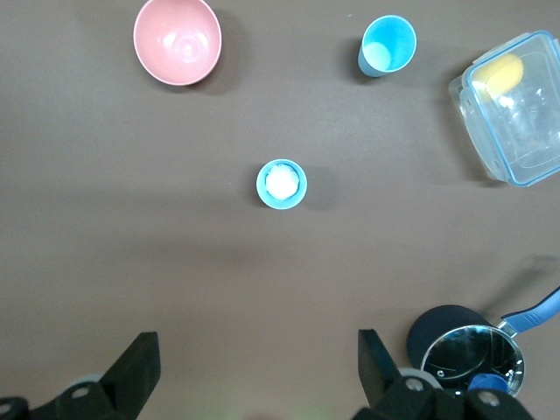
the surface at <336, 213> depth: 59.9 centimeters
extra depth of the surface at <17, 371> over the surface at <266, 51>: 11.4 centimeters
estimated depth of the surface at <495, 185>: 58.1 centimeters
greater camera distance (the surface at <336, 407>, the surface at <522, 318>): the surface at <336, 407>
